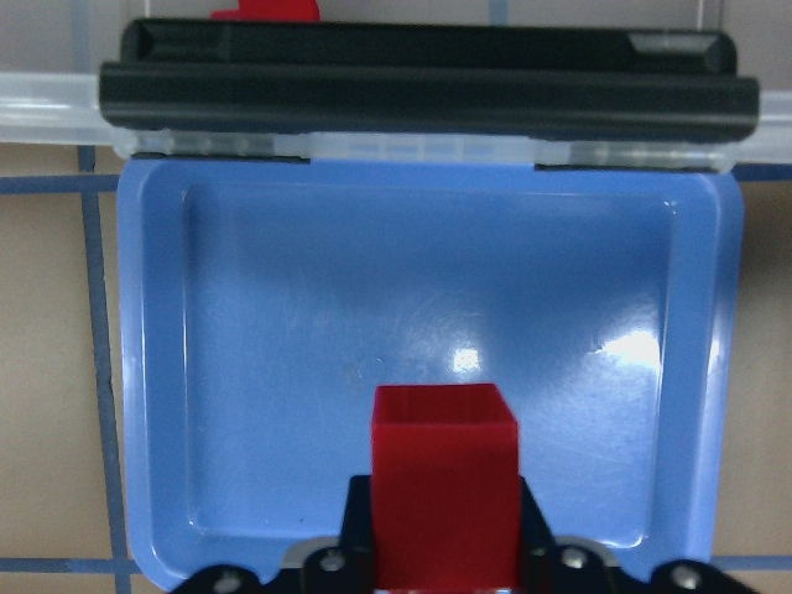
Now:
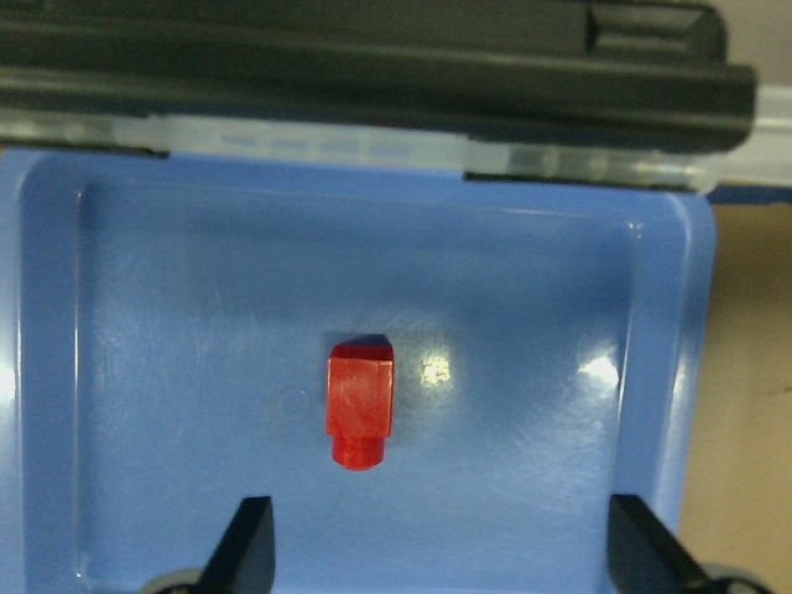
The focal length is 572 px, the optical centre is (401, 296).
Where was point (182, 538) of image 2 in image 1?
[279, 488]
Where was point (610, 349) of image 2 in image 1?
[651, 313]
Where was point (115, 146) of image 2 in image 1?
[274, 156]
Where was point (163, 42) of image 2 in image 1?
[316, 80]
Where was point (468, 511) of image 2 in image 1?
[526, 461]
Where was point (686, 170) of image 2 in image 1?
[709, 155]
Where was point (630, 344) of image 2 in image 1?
[669, 308]
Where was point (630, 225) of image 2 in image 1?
[666, 203]
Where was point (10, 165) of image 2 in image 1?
[134, 171]
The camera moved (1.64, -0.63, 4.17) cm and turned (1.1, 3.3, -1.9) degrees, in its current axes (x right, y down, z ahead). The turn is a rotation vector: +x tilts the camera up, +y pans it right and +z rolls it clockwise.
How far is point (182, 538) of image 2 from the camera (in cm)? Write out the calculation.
Match in image 1: (279, 488)
Lens distortion: small
Without the rotation = (279, 488) rotated by (-1.1, -3.3, 1.9) degrees = (236, 498)
Parallax in x = 236 − 182 = 54 px
Pixels from centre = 236 − 401 = -165 px
Depth = (focal length × move right − pixels from centre × move ahead) / parallax = (572 × 1.64 − (-165) × 4.17) / 54 = (938.08 − (-688.05)) / 54 = 1626.13 / 54 = 30.1 cm
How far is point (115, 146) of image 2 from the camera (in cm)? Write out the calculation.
Match in image 1: (274, 156)
Lens distortion: small
Without the rotation = (274, 156) rotated by (-1.1, -3.3, 1.9) degrees = (244, 161)
Parallax in x = 244 − 115 = 129 px
Pixels from centre = 244 − 401 = -157 px
Depth = (focal length × move right − pixels from centre × move ahead) / parallax = (572 × 1.64 − (-157) × 4.17) / 129 = (938.08 − (-654.69)) / 129 = 1592.77 / 129 = 12.3 cm
